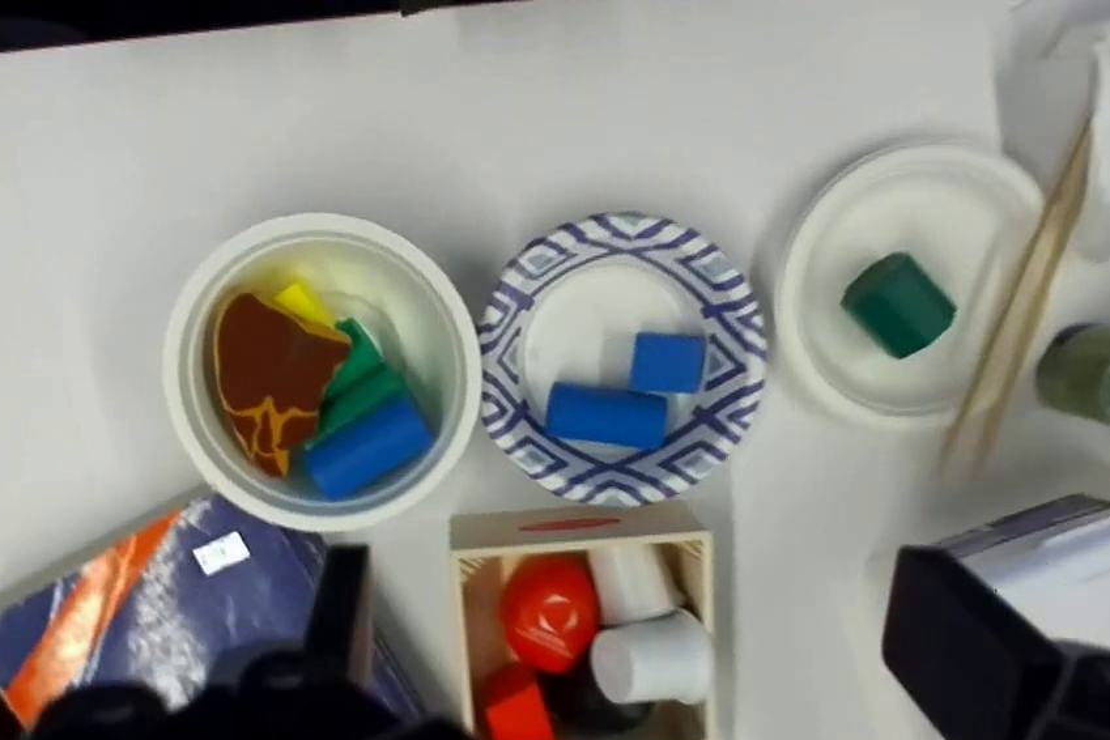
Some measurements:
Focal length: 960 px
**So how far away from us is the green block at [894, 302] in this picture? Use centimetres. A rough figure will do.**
Close to 49 cm.

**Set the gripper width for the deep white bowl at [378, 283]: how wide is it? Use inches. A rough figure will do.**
It measures about 6 in.

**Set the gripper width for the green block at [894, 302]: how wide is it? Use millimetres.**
About 49 mm, judging by the image.

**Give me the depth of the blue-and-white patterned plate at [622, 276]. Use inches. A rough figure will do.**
Estimated at 20 in.

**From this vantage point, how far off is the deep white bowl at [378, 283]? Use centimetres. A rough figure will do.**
About 49 cm.

